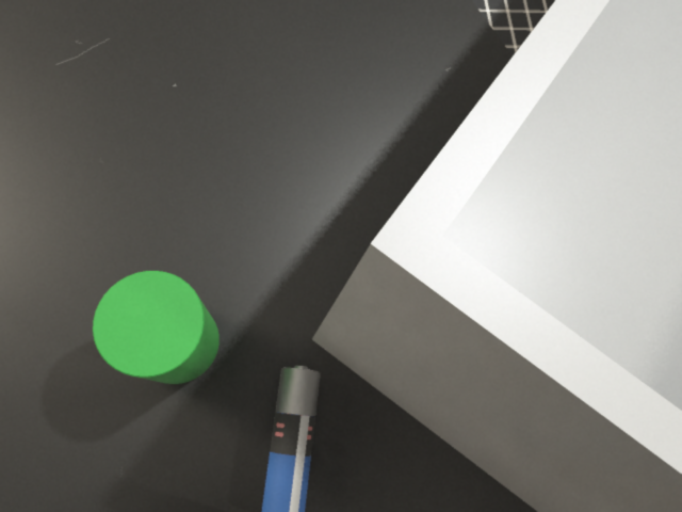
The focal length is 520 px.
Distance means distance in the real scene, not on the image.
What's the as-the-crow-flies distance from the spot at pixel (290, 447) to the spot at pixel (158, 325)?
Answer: Approximately 6.2 centimeters
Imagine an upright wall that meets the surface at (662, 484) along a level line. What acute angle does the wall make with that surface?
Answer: Approximately 0°
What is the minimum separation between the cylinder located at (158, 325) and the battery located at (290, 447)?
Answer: Approximately 2.5 centimeters
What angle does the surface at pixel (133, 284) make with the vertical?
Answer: Approximately 90°
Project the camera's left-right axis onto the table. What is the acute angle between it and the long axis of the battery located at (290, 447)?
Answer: Approximately 84°
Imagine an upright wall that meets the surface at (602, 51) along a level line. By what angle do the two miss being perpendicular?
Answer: Approximately 0°
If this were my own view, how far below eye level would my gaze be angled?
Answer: Approximately 72°
